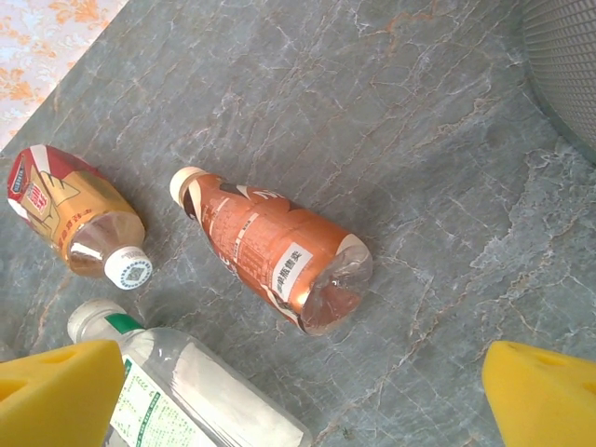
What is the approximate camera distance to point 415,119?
8.74 inches

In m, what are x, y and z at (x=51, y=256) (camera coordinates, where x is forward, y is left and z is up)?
(0.398, 0.276, -0.040)

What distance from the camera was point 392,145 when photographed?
0.744 feet

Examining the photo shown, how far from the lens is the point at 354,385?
21.4cm

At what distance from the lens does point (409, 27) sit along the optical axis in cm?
23.4

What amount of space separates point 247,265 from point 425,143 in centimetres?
12.6

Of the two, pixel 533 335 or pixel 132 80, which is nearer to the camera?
pixel 533 335

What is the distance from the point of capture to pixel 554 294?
0.174 meters

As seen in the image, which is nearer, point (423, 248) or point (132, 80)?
point (423, 248)

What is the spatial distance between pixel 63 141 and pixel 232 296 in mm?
315

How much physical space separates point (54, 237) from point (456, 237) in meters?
0.293

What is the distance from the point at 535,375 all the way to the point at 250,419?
0.543 ft

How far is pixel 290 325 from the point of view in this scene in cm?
24.2

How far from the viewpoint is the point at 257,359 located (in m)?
0.249

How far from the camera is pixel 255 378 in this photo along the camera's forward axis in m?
0.248

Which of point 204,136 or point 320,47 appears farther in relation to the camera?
point 204,136

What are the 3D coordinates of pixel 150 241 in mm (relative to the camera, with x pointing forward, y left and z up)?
(322, 134, -19)

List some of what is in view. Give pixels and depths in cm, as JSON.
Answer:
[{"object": "brown bottle", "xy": [271, 256], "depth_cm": 18.0}]
